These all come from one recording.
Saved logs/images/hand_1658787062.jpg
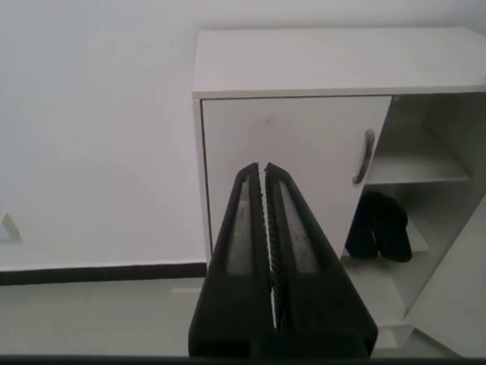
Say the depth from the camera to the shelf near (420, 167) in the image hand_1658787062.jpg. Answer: 57.4cm.
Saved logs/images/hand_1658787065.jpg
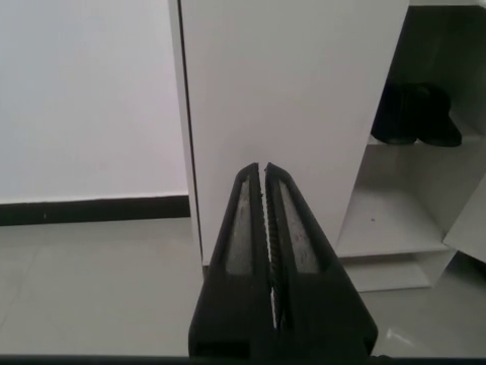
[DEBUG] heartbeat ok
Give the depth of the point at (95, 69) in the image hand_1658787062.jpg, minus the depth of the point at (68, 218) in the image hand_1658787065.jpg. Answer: -16.2cm.
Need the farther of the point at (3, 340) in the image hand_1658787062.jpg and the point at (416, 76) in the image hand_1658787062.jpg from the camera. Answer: The point at (3, 340) in the image hand_1658787062.jpg.
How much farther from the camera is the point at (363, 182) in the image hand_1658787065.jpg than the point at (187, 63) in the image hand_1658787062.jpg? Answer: 12.0cm.
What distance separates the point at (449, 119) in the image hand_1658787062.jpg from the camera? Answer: 62.2cm.
